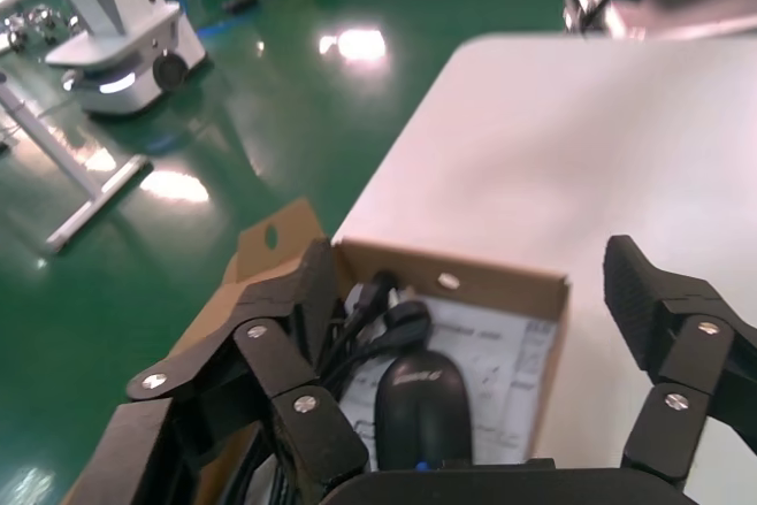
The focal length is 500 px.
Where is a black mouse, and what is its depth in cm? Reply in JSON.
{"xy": [423, 433], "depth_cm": 29.6}
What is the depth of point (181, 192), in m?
1.87
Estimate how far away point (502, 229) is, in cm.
43.0
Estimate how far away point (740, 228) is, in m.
0.39
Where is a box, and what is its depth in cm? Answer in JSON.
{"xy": [512, 289], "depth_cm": 35.6}
